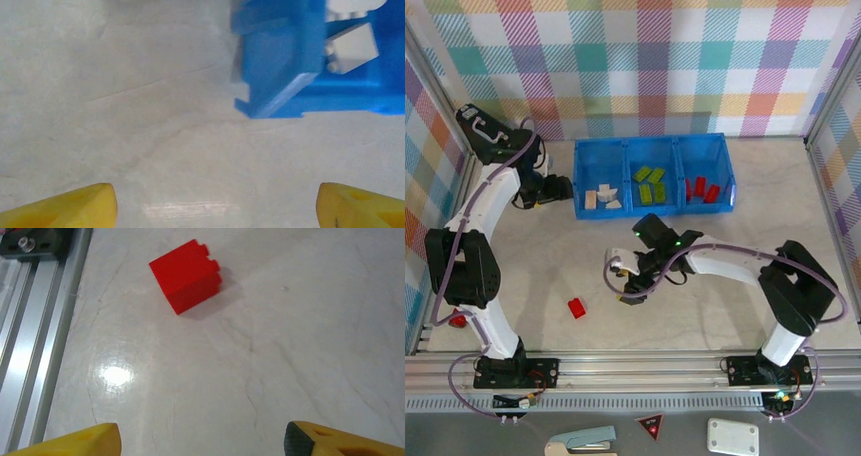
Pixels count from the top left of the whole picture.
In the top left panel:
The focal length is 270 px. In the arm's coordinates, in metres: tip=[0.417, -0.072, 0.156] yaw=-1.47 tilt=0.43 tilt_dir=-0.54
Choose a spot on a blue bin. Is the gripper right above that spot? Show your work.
Blue bin: pixel (279, 55)
Spot straight below the gripper: (172, 122)
Error right in the image ≈ 0.046 m
Error up in the image ≈ 0.051 m
Image right, in the arm's axes = (cos(yaw), sin(yaw)) = (cos(-1.47), sin(-1.47)) = (0.101, -0.995)
Image up, in the arm's axes = (-sin(yaw), cos(yaw)) = (0.995, 0.101)
Move = error right × image right + error up × image up = 0.046 × (0.101, -0.995) + 0.051 × (0.995, 0.101) = (0.055, -0.041) m
Target = tip + move = (0.417, -0.072) + (0.055, -0.041) = (0.472, -0.113) m
Length of the move = √(0.055² + (-0.041)²) = 0.069 m
Lined up (within 0.02 m)? 0.069 ≥ 0.02, so no
